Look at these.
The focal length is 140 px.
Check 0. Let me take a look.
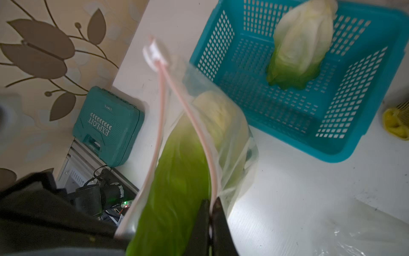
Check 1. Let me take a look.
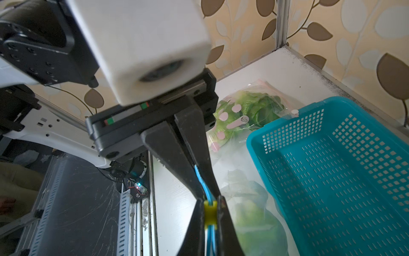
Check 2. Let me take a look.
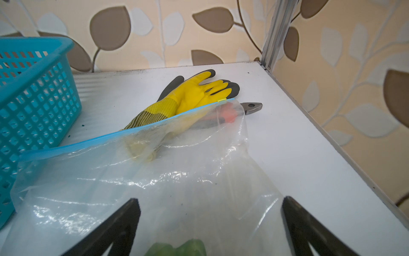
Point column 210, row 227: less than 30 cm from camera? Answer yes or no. yes
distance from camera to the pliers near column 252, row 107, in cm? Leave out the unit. 29.1
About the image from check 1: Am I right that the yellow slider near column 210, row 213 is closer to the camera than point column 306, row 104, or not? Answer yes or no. yes
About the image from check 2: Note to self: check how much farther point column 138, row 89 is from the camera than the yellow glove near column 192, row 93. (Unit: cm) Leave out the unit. 6.2
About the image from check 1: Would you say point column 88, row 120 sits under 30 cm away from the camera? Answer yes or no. yes
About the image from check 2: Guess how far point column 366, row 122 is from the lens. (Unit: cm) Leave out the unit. 22.6
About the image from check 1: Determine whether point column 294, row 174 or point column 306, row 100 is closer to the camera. point column 294, row 174
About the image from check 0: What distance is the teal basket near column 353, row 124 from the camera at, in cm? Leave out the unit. 22.6
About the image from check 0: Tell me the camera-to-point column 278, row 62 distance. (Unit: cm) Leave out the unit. 29.2
